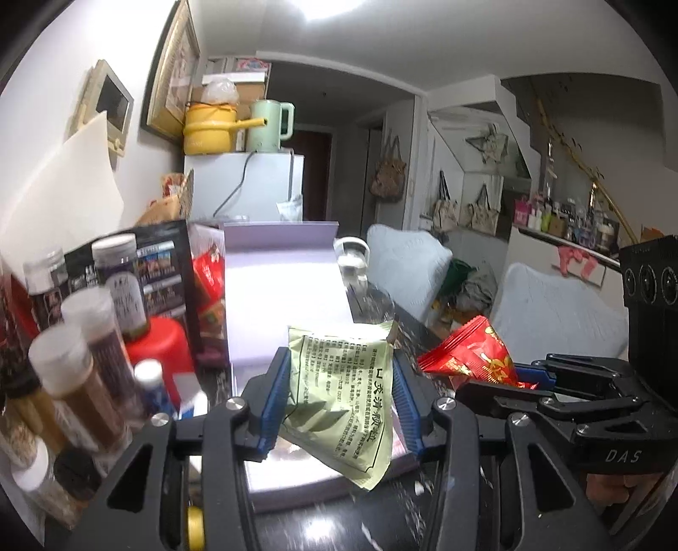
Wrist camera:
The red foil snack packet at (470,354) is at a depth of 13 centimetres.
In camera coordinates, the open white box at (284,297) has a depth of 46 centimetres.
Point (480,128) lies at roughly 196 centimetres from the camera.
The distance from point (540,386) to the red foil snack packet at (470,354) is 6 centimetres.
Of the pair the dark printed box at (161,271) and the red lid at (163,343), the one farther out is the dark printed box.
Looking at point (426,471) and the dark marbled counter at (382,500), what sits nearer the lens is the dark marbled counter at (382,500).
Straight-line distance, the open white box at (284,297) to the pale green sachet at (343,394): 37 centimetres.
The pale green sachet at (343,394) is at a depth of 10 centimetres.
